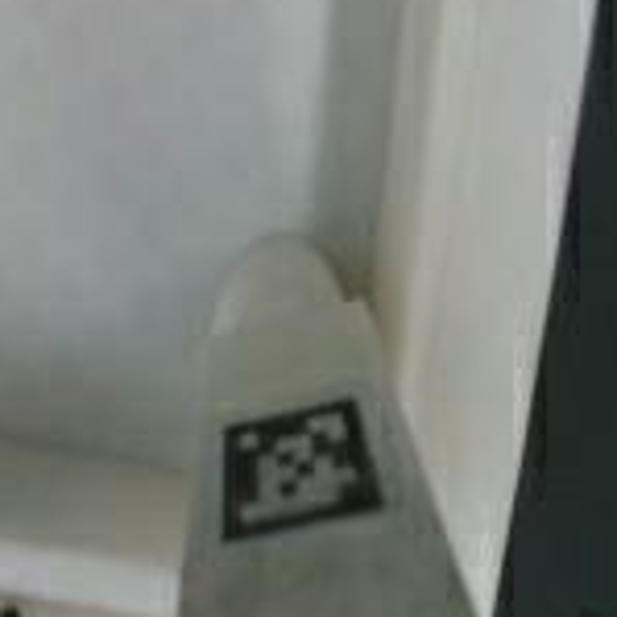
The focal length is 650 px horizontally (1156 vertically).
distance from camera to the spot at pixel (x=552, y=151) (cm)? About 12.2 cm
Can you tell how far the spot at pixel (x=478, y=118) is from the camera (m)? About 0.119 m
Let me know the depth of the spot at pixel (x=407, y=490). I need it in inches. About 3.1 in
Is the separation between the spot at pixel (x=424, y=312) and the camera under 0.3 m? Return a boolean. True
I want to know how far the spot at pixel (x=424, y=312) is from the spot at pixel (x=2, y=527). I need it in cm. About 8.4 cm
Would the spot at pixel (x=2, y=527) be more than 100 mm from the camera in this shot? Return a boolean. True
